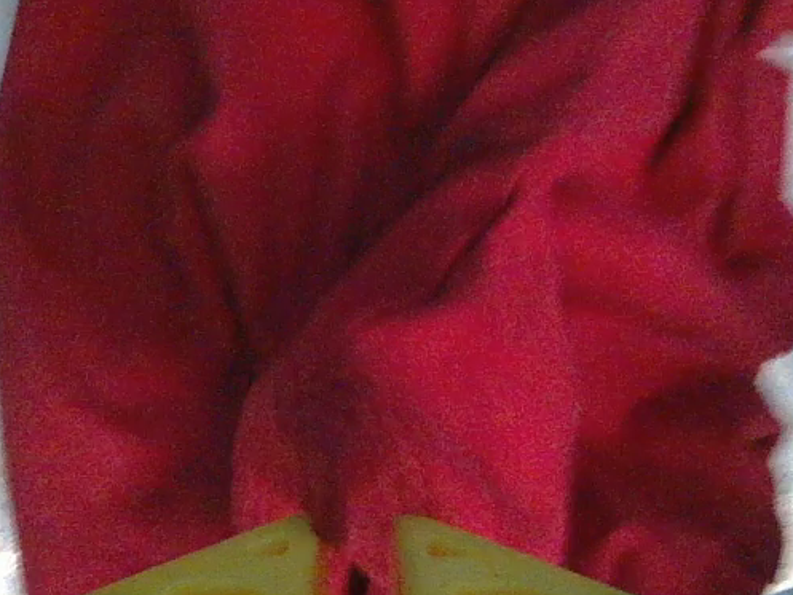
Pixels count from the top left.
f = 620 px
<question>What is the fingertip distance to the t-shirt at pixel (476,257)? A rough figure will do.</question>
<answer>7 cm.</answer>
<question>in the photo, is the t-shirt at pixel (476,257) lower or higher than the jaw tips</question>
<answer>Higher.</answer>
